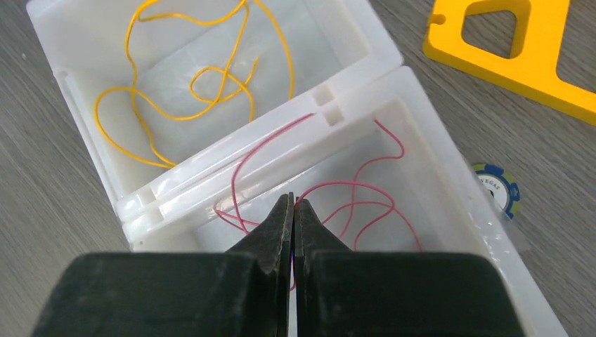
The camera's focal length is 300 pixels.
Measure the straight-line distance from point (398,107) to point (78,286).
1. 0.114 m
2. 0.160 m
1.

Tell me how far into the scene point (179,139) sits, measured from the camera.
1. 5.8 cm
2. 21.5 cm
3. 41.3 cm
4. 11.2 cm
2.

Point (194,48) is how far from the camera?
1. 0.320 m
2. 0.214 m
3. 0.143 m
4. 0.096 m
2.

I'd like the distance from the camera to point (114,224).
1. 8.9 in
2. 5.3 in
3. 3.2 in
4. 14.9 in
1.

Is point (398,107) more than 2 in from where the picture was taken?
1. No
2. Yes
2.

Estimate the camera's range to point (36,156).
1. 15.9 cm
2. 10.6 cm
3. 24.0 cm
3.

